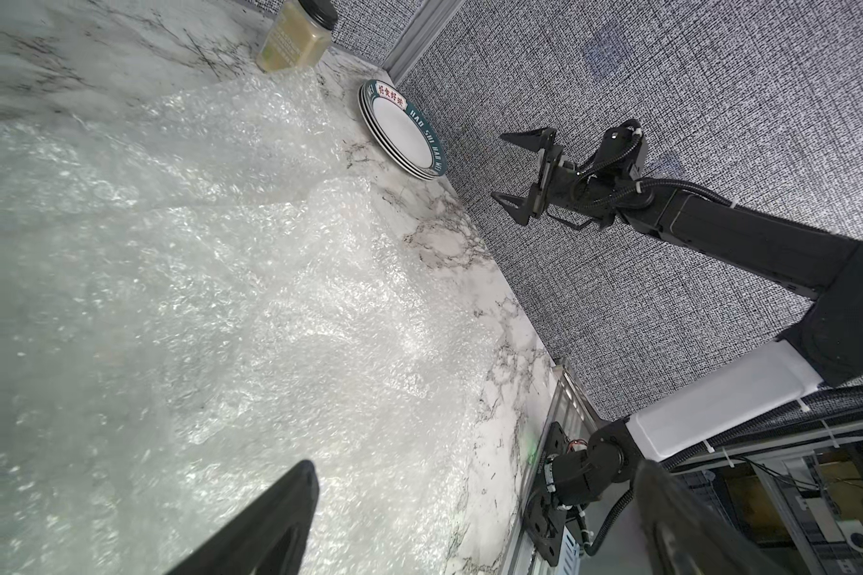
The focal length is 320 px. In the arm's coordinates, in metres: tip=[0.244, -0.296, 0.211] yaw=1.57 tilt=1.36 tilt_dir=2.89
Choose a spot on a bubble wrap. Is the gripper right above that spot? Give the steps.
Bubble wrap: at (231, 332)
Going straight down, the gripper lands at: (215, 548)
Error right in the picture ≈ -0.049 m (measured in the arm's xy plane; from this camera angle, the point appears right of the landing spot)
Error up in the picture ≈ 0.118 m
Picture right, in the arm's axes = (cos(yaw), sin(yaw)) = (cos(1.57), sin(1.57)) = (0.001, 1.000)
Picture up, in the arm's axes = (-sin(yaw), cos(yaw)) = (-1.000, 0.001)
Move = error right × picture right + error up × picture up = -0.049 × (0.001, 1.000) + 0.118 × (-1.000, 0.001) = (-0.118, -0.049) m
Goal = tip + move = (0.244, -0.296) + (-0.118, -0.049) = (0.126, -0.345) m
Distance to move = √((-0.118)² + (-0.049)²) = 0.128 m
Lined up (within 0.02 m)? 0.128 ≥ 0.02, so no
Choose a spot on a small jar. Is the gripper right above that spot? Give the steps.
Small jar: at (298, 40)
Going straight down, the gripper lands at: (215, 548)
Error right in the picture ≈ -0.146 m (measured in the arm's xy plane; from this camera angle, the point appears right of the landing spot)
Error up in the picture ≈ 0.407 m
Picture right, in the arm's axes = (cos(yaw), sin(yaw)) = (cos(1.57), sin(1.57)) = (0.001, 1.000)
Picture up, in the arm's axes = (-sin(yaw), cos(yaw)) = (-1.000, 0.001)
Move = error right × picture right + error up × picture up = -0.146 × (0.001, 1.000) + 0.407 × (-1.000, 0.001) = (-0.407, -0.146) m
Goal = tip + move = (0.244, -0.296) + (-0.407, -0.146) = (-0.163, -0.442) m
Distance to move = √((-0.407)² + (-0.146)²) = 0.432 m
Lined up (within 0.02 m)? 0.432 ≥ 0.02, so no
